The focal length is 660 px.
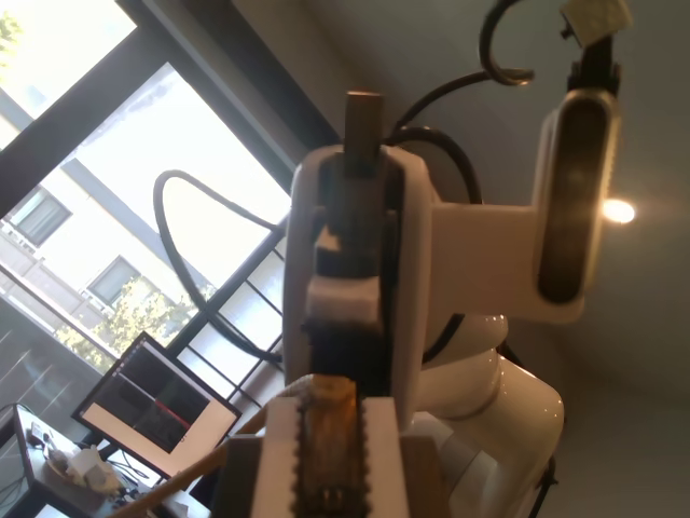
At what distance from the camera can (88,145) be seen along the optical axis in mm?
2896

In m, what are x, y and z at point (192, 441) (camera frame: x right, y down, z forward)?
(-0.469, 0.542, 2.016)

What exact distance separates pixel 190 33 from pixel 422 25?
887 millimetres

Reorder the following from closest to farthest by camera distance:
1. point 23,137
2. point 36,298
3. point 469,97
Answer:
point 469,97 < point 23,137 < point 36,298

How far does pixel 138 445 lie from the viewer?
192.3 cm

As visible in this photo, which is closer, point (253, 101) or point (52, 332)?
point (253, 101)

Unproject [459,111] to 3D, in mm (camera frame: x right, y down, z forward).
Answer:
(440, -590, 2558)

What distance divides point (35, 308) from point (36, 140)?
756 mm

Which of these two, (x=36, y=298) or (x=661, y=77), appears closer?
(x=661, y=77)

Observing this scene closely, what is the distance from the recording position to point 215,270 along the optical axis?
3262 millimetres

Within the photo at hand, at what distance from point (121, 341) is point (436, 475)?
3242 millimetres

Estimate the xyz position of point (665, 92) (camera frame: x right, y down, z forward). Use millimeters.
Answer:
(955, -513, 1984)

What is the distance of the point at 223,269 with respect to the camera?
3278 mm

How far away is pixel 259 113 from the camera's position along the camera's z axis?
2621mm

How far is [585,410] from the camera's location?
3.75 metres

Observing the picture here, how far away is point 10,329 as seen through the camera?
2.95m

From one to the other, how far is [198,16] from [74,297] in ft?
4.62

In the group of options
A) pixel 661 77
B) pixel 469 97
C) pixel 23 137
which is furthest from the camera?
pixel 23 137

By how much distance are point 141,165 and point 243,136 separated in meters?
0.48

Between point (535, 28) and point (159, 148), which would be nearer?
point (535, 28)

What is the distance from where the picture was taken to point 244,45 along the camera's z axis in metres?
2.55

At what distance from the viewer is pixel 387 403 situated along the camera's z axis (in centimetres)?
12.8

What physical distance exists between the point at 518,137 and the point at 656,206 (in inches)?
21.69
